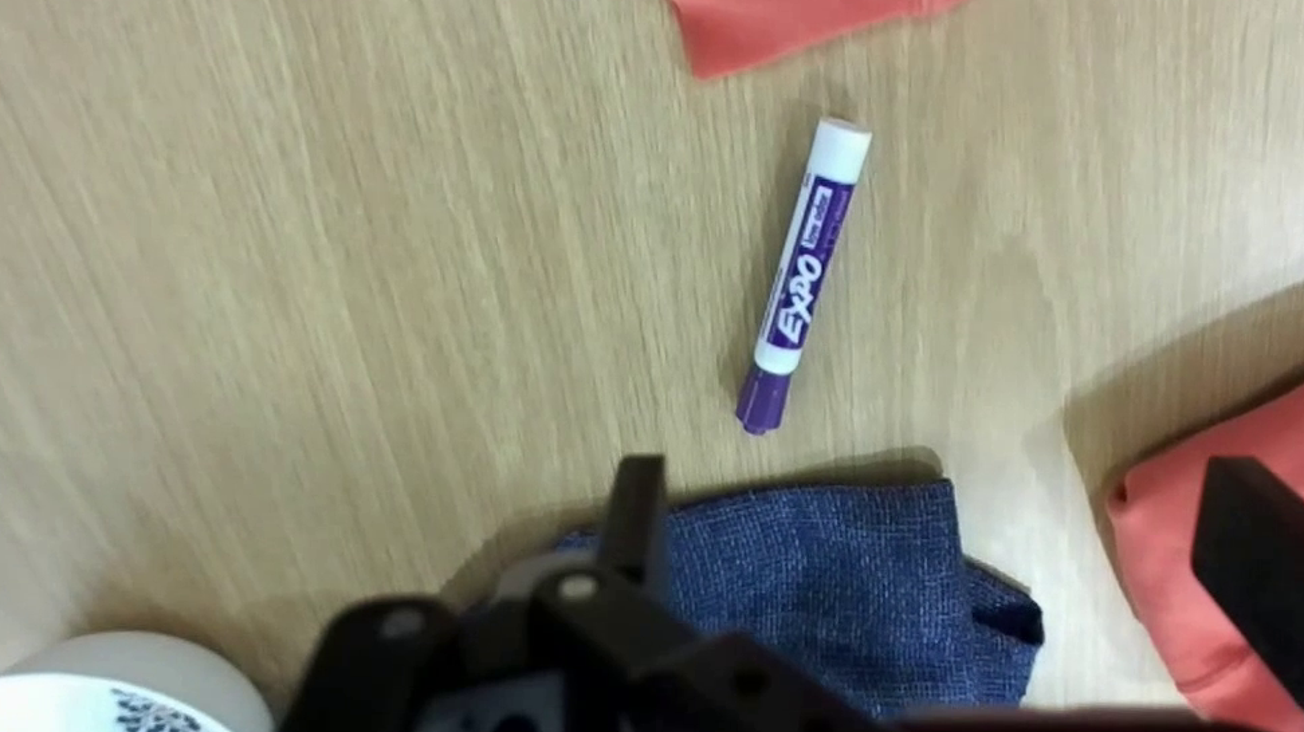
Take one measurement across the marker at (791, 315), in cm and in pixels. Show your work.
Real size ≈ 11.7 cm
Edges: (757, 435), (847, 122)
Size in the image = √((847 − 757)² + (435 − 122)²) = 326 px
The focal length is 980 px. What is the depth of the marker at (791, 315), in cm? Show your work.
Depth = focal length × real size / size in the image = 980 × 11.7 / 326 = 35.2 cm
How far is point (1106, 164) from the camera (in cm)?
35.1
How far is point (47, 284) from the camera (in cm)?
33.8
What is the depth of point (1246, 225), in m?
0.365
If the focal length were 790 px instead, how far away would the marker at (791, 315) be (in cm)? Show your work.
Depth = focal length × real size / size in the image = 790 × 11.7 / 326 = 28.4 cm
